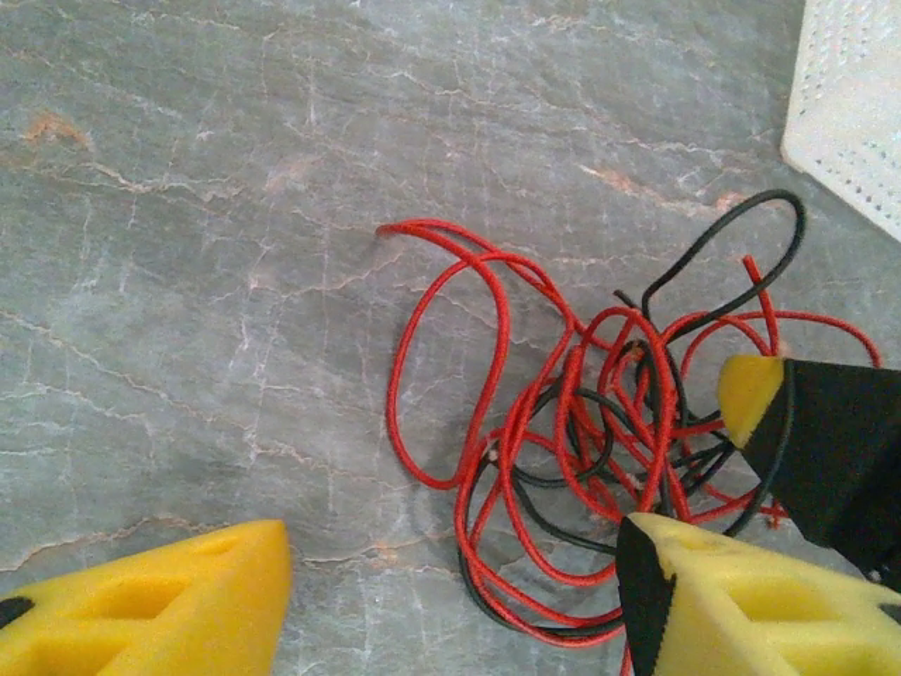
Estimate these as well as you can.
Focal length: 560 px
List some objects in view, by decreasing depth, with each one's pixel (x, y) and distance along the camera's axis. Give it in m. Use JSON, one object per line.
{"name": "white plastic basket", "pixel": [843, 126], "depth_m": 0.298}
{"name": "black cord", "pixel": [698, 459], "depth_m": 0.243}
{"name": "red cord", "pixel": [548, 416], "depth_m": 0.233}
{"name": "black cord", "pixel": [599, 465], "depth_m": 0.220}
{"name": "black cord", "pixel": [594, 630], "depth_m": 0.205}
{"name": "black cord", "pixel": [766, 482], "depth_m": 0.178}

